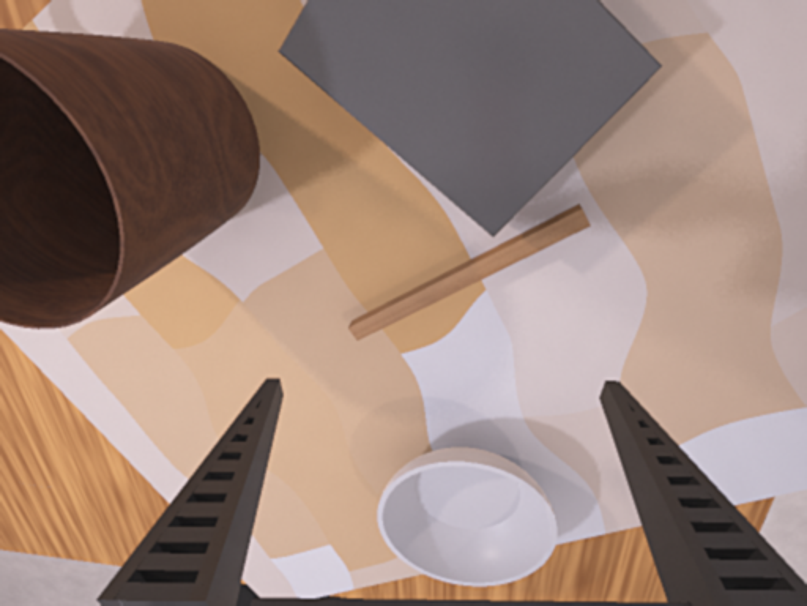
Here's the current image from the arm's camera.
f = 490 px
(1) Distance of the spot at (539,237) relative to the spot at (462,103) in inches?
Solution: 3
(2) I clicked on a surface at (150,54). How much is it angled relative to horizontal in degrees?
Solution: 88
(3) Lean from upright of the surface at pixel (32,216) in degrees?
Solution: 1
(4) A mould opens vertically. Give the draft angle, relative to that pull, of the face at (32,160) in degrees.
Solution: 1
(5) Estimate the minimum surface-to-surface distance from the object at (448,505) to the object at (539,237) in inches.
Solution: 3
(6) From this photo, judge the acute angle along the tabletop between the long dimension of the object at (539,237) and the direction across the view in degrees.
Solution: 33
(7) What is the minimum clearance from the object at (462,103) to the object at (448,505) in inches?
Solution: 5
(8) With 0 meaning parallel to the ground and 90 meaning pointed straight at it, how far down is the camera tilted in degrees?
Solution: 62
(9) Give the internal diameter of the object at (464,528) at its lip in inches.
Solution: 4
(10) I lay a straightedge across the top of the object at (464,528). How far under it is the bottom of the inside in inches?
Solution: 1
